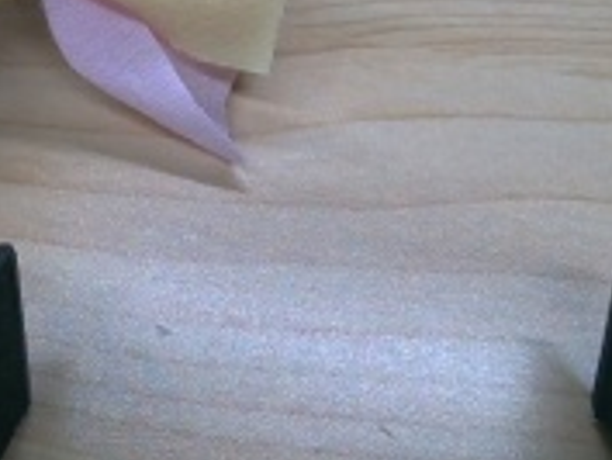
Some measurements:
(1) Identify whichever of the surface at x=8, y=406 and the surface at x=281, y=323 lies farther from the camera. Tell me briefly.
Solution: The surface at x=281, y=323, I'd say.
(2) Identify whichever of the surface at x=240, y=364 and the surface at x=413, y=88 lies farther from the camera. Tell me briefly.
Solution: The surface at x=413, y=88, I'd say.
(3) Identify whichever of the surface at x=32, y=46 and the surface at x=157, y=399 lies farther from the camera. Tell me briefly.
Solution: The surface at x=32, y=46, I'd say.
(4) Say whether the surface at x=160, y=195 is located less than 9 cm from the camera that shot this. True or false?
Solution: False.
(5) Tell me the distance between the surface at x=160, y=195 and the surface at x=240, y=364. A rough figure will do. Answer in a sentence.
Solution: They're about 3 cm apart.
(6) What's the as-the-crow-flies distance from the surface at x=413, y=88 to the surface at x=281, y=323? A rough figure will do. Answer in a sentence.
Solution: It's about 5 cm.
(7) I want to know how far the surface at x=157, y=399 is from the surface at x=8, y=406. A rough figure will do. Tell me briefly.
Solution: 2 cm or so.
